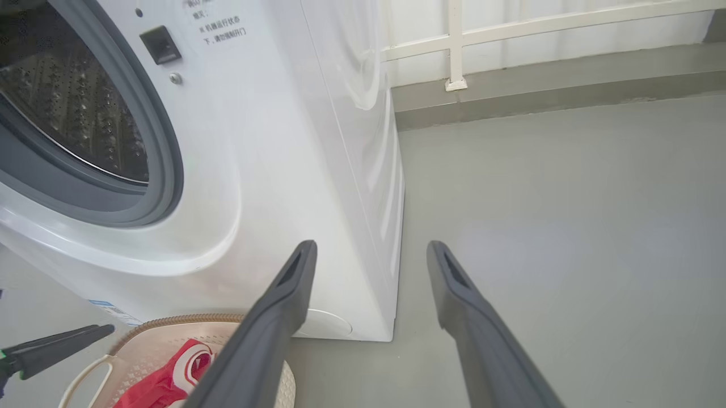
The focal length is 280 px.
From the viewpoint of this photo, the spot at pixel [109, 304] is 478 mm away.
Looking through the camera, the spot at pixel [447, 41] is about 812 mm away.
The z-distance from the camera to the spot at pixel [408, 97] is 921 mm.
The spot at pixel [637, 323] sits 360 mm from the camera.
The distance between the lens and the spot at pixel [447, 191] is 660 mm.
